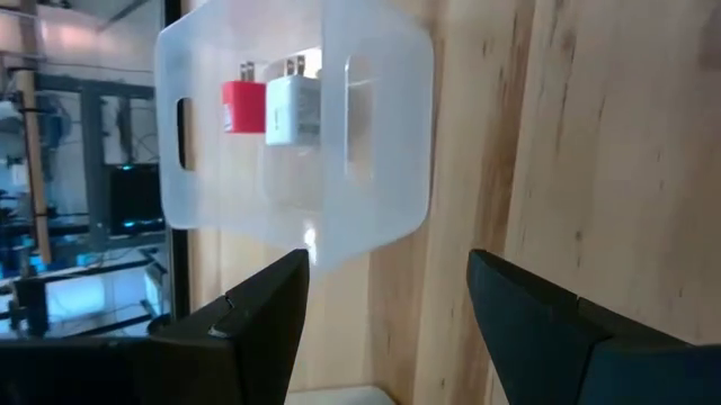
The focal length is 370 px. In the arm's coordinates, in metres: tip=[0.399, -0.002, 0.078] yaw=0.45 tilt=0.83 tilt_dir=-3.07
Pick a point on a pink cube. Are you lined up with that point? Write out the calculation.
Pink cube: pixel (241, 107)
Going straight down, the gripper lands at: (517, 237)
Error right in the picture ≈ -0.195 m
Error up in the picture ≈ 0.083 m
Picture right, in the arm's axes = (cos(yaw), sin(yaw)) = (cos(0.45), sin(0.45)) = (0.900, 0.435)
Picture up, in the arm's axes = (-sin(yaw), cos(yaw)) = (-0.435, 0.900)
Move = error right × picture right + error up × picture up = -0.195 × (0.900, 0.435) + 0.083 × (-0.435, 0.900) = (-0.212, -0.010) m
Target = tip + move = (0.399, -0.002) + (-0.212, -0.010) = (0.187, -0.012) m
Length of the move = √((-0.212)² + (-0.010)²) = 0.212 m
Lined up (within 0.02 m)? 0.212 ≥ 0.02, so no
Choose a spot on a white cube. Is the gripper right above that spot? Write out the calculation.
White cube: pixel (292, 110)
Going straight down, the gripper lands at: (517, 237)
Error right in the picture ≈ -0.130 m
Error up in the picture ≈ 0.072 m
Picture right, in the arm's axes = (cos(yaw), sin(yaw)) = (cos(0.45), sin(0.45)) = (0.900, 0.435)
Picture up, in the arm's axes = (-sin(yaw), cos(yaw)) = (-0.435, 0.900)
Move = error right × picture right + error up × picture up = -0.130 × (0.900, 0.435) + 0.072 × (-0.435, 0.900) = (-0.148, 0.008) m
Target = tip + move = (0.399, -0.002) + (-0.148, 0.008) = (0.251, 0.006) m
Length of the move = √((-0.148)² + 0.008²) = 0.148 m
Lined up (within 0.02 m)? 0.148 ≥ 0.02, so no
